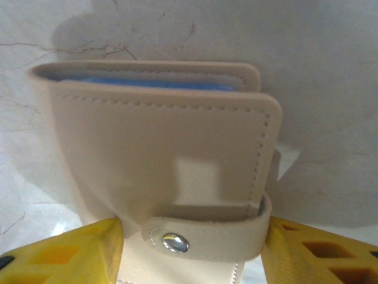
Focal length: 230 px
Input: Using the camera on my hand, how far up or down is the beige wallet @ (160, 148) from where I point in centimetres? Roughly is fine.
Output: up: 4
Input: How big is the sideways gap from the hand to the beige wallet @ (160, 148), and which way in centimetres? Roughly is fine.
Output: left: 1
